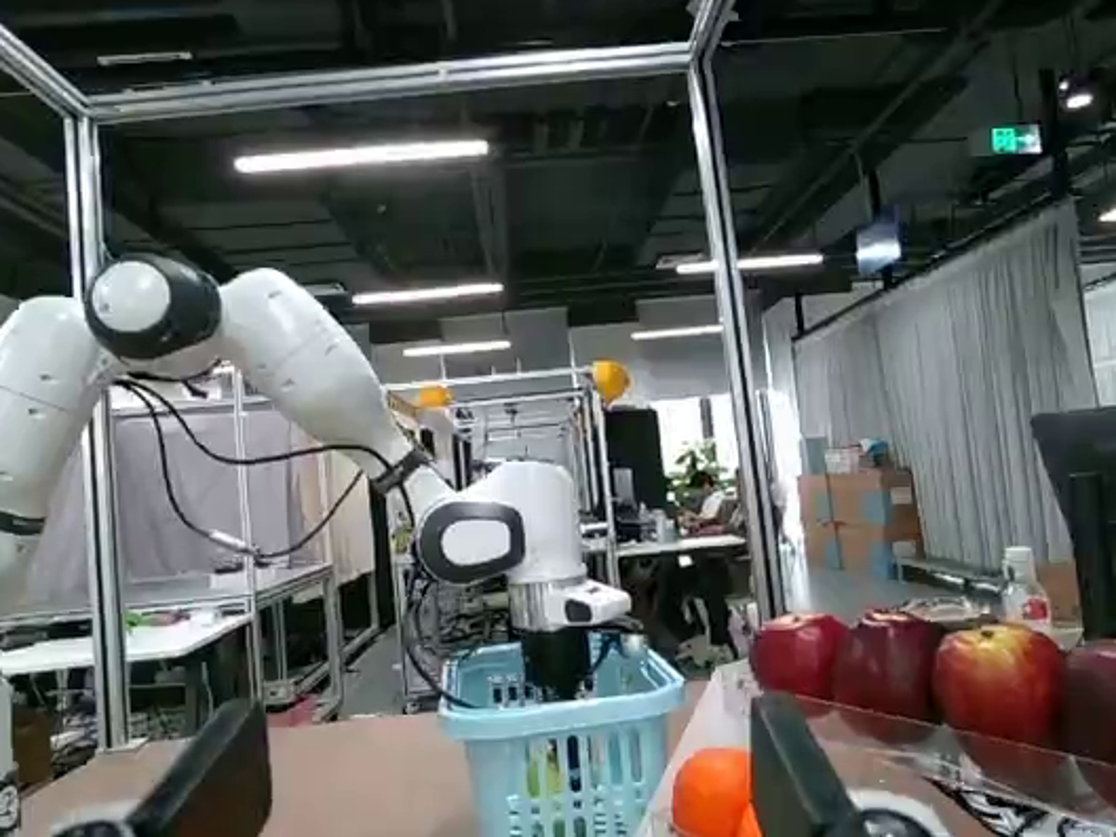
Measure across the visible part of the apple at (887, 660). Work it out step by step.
Actual size: about 8.1 cm
Endpoints: (881, 739), (891, 611)
Apparent size = sqrt((891 - 881)^2 + (739 - 611)^2) = 128 px
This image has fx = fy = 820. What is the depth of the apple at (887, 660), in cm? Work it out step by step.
Depth = focal length * actual size / apparent size = 820 * 8.1 / 128 = 51.9 cm
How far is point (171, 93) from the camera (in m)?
1.44
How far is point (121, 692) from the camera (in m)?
1.32
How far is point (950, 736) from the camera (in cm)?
46.8
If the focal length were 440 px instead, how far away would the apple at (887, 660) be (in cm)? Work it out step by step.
Depth = focal length * actual size / apparent size = 440 * 8.1 / 128 = 27.8 cm
